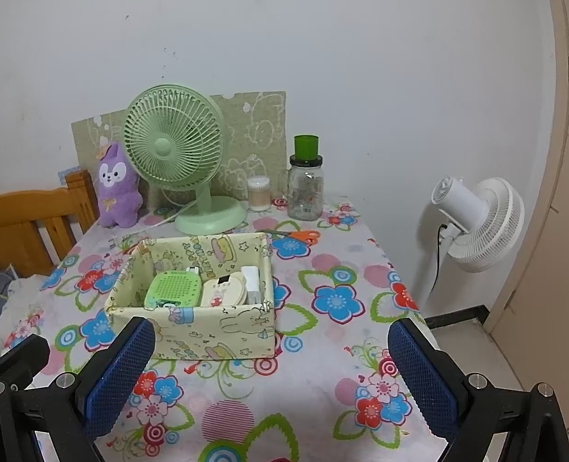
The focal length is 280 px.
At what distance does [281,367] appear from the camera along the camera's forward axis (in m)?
0.315

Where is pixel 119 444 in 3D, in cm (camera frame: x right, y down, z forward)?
(-17.9, 23.6, 20.3)

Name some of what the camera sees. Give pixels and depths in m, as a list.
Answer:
- green desk fan [177, 154]: 0.461 m
- pale yellow cartoon-print storage box [199, 330]: 0.282 m
- green cap [306, 148]: 0.565 m
- purple plush toy [117, 187]: 0.595 m
- cotton-swab tub [257, 194]: 0.669 m
- white floor fan [474, 224]: 0.638 m

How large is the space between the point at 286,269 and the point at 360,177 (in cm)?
40.6

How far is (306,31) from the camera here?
556 millimetres

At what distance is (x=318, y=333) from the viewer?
36.1cm

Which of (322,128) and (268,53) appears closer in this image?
(268,53)

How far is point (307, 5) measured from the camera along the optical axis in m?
0.518

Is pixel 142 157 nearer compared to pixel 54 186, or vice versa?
pixel 142 157

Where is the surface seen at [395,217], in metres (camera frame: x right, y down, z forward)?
(0.349, -0.042, 0.836)

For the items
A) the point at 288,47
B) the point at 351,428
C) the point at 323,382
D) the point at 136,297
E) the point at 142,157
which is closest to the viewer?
the point at 351,428

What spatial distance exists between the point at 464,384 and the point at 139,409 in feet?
1.095

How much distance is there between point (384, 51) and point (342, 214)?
449 millimetres

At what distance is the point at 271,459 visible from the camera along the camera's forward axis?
0.212 meters

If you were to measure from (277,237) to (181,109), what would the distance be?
31.2 centimetres

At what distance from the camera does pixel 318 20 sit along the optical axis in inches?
21.31

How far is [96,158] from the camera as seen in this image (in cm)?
63.9

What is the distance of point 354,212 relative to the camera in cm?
67.3
